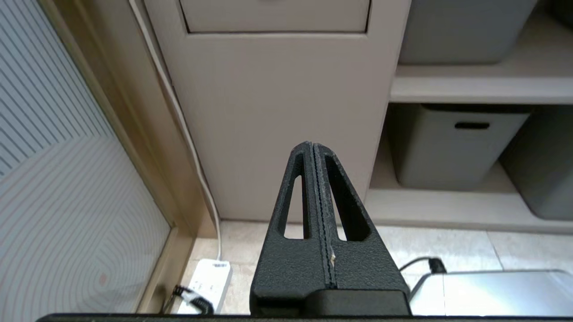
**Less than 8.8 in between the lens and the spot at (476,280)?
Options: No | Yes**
No

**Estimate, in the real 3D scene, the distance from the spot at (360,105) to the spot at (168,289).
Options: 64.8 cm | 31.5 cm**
64.8 cm

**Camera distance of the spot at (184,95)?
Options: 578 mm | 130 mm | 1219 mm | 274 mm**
578 mm

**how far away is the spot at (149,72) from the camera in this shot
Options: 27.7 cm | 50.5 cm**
50.5 cm

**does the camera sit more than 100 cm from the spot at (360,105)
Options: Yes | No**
No

